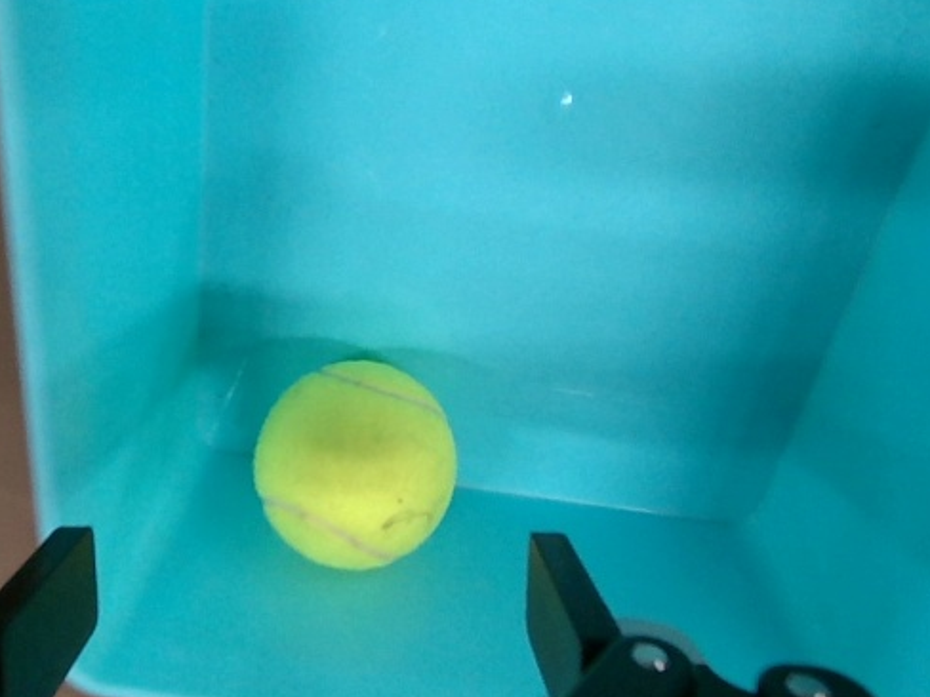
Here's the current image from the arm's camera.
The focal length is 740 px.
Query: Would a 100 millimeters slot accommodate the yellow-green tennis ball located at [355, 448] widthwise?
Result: yep
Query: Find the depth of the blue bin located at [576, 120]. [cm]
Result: Estimated at 22.1 centimeters.
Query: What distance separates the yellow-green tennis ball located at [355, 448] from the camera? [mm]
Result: Around 207 millimeters.
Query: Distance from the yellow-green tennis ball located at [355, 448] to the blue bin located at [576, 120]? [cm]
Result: That's roughly 11.6 centimeters.
